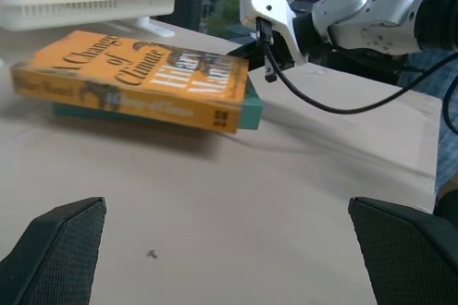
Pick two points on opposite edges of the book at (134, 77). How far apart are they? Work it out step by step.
True span ≈ 22.6 cm
Edges: (29, 58), (244, 97)
Span in the image = sqrt((244 - 29)^2 + (97 - 58)^2) = 219 px
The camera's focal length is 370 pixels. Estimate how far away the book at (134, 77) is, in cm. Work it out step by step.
Depth = focal length * true span / span in the image = 370 * 22.6 / 219 = 38.2 cm
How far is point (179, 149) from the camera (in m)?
0.375
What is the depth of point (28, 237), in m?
0.072
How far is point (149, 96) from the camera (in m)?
0.352
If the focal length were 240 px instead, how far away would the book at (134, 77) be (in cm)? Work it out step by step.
Depth = focal length * true span / span in the image = 240 * 22.6 / 219 = 24.8 cm
